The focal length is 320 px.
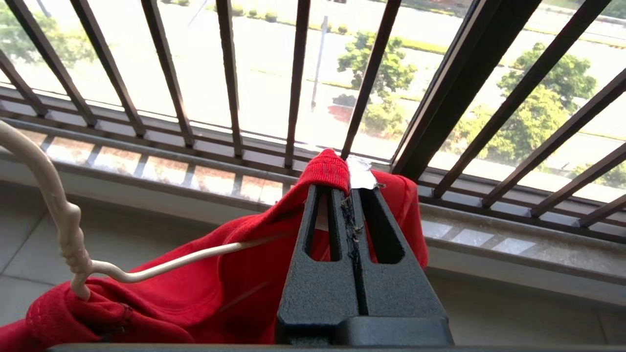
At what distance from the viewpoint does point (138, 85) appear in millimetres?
733

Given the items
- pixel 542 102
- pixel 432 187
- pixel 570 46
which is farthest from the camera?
pixel 432 187

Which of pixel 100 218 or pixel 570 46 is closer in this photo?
pixel 570 46

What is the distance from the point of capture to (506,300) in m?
0.885

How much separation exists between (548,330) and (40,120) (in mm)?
1458

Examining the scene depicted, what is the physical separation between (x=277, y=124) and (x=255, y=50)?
0.191m

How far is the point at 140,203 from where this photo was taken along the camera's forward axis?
955 mm

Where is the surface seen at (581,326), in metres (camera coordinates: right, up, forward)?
(0.723, -0.408, 0.852)

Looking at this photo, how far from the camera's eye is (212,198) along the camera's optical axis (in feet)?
2.672

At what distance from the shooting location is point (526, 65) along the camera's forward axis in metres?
0.542

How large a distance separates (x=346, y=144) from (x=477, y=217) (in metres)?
0.357

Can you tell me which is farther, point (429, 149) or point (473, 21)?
point (429, 149)

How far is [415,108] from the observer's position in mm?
695

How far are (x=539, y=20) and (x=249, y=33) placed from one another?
482 mm

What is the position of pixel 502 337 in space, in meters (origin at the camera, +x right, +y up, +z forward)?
(0.506, -0.436, 0.849)

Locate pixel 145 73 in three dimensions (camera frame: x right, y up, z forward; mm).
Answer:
(-383, 232, 705)

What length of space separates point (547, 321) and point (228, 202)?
92.1 centimetres

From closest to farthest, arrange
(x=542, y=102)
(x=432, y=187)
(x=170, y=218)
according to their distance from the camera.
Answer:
(x=542, y=102) < (x=432, y=187) < (x=170, y=218)

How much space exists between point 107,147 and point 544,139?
3.425ft

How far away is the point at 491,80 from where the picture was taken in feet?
1.910

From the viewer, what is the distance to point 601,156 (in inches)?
26.16

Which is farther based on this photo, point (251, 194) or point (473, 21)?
point (251, 194)

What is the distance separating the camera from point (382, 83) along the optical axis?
2.105 ft
